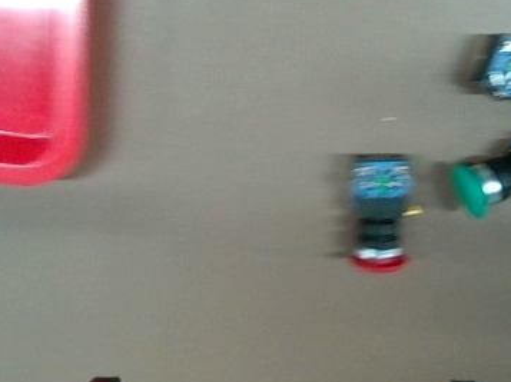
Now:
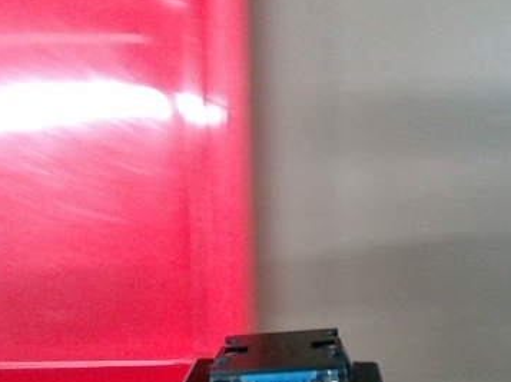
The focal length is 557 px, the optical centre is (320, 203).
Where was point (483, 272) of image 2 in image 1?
[297, 98]
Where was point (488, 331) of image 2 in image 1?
[298, 149]
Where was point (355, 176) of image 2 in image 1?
out of view
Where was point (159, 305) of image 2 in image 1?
[23, 86]
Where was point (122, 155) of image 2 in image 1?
out of view
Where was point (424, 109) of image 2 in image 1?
out of view
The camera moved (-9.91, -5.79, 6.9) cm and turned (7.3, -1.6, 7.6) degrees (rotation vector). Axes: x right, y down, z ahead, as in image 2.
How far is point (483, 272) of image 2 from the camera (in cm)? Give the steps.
In image 1: (297, 98)
Lens distortion: small
Without the rotation = (297, 98) rotated by (-7.3, 1.6, -7.6) degrees = (304, 173)
Disparity in x = 304 - 483 = -179 px
Pixels from centre = 304 - 320 = -16 px
Depth = (focal length × move right - pixels from centre × move ahead) / disparity = (557 × (-9.91) - (-16) × 6.9) / (-179) = (-5519.87 - (-110.4)) / (-179) = -5409.47 / (-179) = 30.2 cm
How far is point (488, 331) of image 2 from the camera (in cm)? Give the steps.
In image 1: (298, 149)
Lens distortion: small
Without the rotation = (298, 149) rotated by (-7.3, 1.6, -7.6) degrees = (311, 222)
Disparity in x = 311 - 488 = -177 px
Pixels from centre = 311 - 320 = -9 px
Depth = (focal length × move right - pixels from centre × move ahead) / disparity = (557 × (-9.91) - (-9) × 6.9) / (-177) = (-5519.87 - (-62.1)) / (-177) = -5457.77 / (-177) = 30.8 cm
